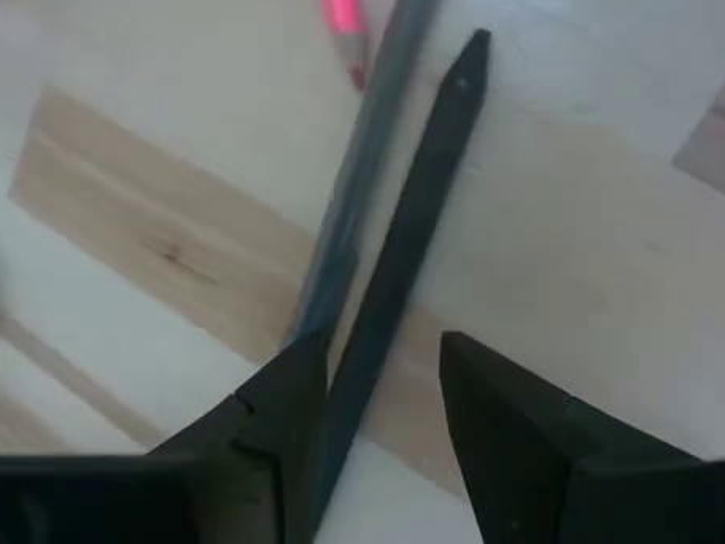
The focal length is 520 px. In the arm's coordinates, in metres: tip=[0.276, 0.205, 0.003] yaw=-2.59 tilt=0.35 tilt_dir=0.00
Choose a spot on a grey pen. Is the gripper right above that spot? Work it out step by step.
Grey pen: pixel (336, 255)
Where the gripper would land: (400, 329)
Error right in the picture ≈ -0.016 m
Error up in the picture ≈ 0.017 m
Picture right, in the arm's axes = (cos(yaw), sin(yaw)) = (cos(-2.59), sin(-2.59)) = (-0.852, -0.524)
Picture up, in the arm's axes = (-sin(yaw), cos(yaw)) = (0.524, -0.852)
Move = error right × picture right + error up × picture up = -0.016 × (-0.852, -0.524) + 0.017 × (0.524, -0.852) = (0.023, -0.006) m
New position = tip + move = (0.276, 0.205) + (0.023, -0.006) = (0.299, 0.199) m
Length of the move = √(0.023² + (-0.006)²) = 0.024 m
Lined up (within 0.02 m)? 0.024 ≥ 0.02, so no
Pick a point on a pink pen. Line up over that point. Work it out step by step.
Pink pen: pixel (342, 8)
Where the gripper would land: (400, 329)
Error right in the picture ≈ -0.015 m
Error up in the picture ≈ 0.074 m
Picture right, in the arm's axes = (cos(yaw), sin(yaw)) = (cos(-2.59), sin(-2.59)) = (-0.852, -0.524)
Picture up, in the arm's axes = (-sin(yaw), cos(yaw)) = (0.524, -0.852)
Move = error right × picture right + error up × picture up = -0.015 × (-0.852, -0.524) + 0.074 × (0.524, -0.852) = (0.052, -0.055) m
New position = tip + move = (0.276, 0.205) + (0.052, -0.055) = (0.328, 0.150) m
Length of the move = √(0.052² + (-0.055)²) = 0.076 m
Lined up before the move (within 0.02 m)? 0.076 ≥ 0.02, so no
